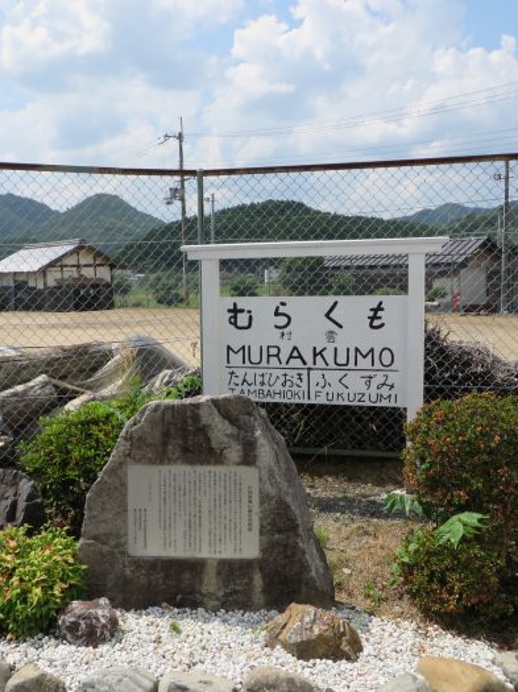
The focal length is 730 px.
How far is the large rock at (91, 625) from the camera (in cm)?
342.2
